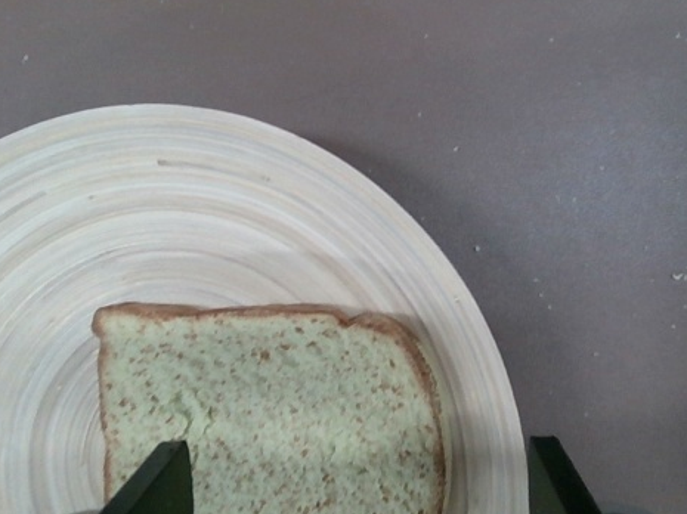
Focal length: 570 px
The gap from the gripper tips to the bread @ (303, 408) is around 5.6 cm.
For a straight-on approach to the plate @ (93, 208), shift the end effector 11.8 cm left and 6.4 cm up.
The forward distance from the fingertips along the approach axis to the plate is 8.7 cm.
